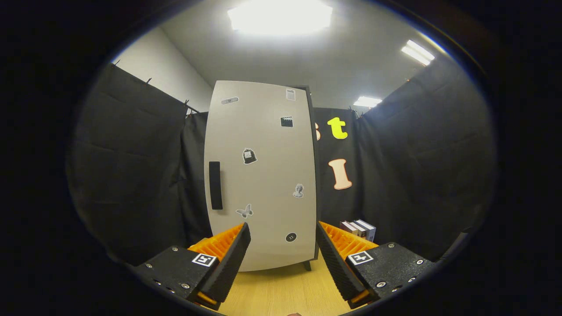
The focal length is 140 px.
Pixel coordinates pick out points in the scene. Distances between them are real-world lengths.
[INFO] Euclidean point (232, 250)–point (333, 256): 78 mm
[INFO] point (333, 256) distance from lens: 76 mm
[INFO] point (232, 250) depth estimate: 82 mm
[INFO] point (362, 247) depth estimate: 73 mm
